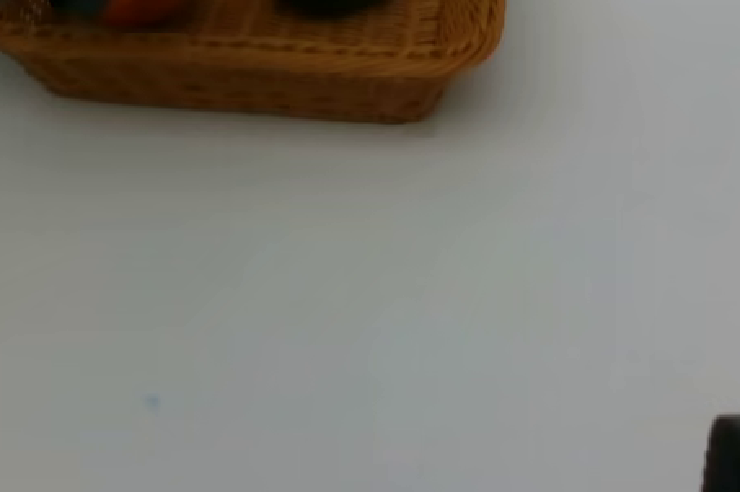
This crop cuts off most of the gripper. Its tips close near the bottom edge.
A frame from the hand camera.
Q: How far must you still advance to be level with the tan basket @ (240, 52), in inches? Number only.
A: 15.4
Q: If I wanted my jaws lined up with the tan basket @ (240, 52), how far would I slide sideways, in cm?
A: left 2.7
